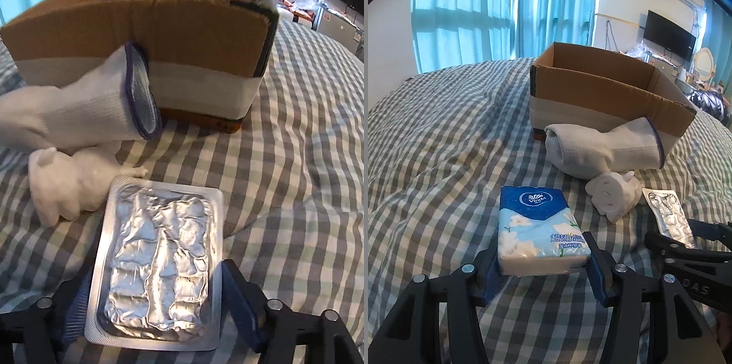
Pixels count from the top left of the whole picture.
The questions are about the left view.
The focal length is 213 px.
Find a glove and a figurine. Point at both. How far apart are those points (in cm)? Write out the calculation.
Glove: at (78, 112), depth ≈ 10.2 cm
Figurine: at (71, 186), depth ≈ 11.4 cm
Difference across the image ≈ 4.0 cm
Depth difference = 11.4 − 10.2 = 1.2 cm
Total distance = √(difference across the image² + depth difference²) = √(4.0² + 1.2²) = 4.2 cm
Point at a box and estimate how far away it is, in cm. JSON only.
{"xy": [147, 37], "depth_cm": 9.5}
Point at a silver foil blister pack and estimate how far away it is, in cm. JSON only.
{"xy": [160, 267], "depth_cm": 10.2}
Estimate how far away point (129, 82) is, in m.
0.09
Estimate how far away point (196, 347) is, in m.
0.09
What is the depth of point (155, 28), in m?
0.09
